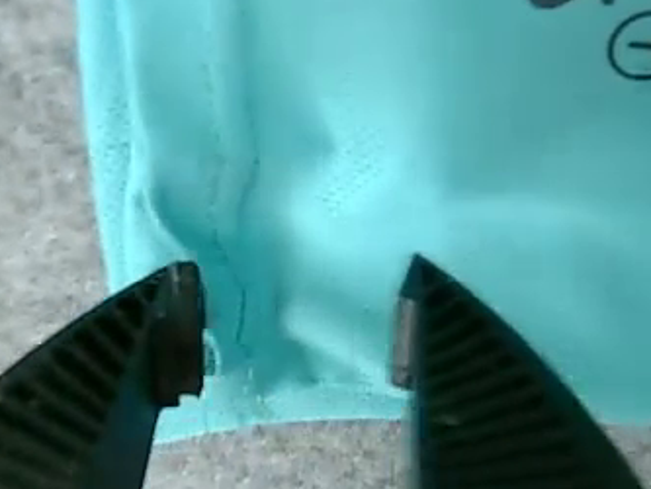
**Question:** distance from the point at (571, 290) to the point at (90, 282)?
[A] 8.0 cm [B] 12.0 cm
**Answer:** A

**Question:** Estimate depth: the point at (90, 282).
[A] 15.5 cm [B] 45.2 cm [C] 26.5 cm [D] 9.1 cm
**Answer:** A

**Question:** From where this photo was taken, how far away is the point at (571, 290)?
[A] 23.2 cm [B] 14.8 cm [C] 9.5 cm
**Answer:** B

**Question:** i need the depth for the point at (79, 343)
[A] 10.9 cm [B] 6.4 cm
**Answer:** A

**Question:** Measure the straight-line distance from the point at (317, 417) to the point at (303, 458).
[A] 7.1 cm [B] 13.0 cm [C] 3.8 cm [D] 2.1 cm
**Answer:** D

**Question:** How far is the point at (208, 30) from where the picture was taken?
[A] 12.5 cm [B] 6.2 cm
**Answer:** A

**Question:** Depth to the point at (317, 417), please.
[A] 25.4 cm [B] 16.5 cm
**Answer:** B

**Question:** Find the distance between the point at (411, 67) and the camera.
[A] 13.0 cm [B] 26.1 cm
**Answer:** A

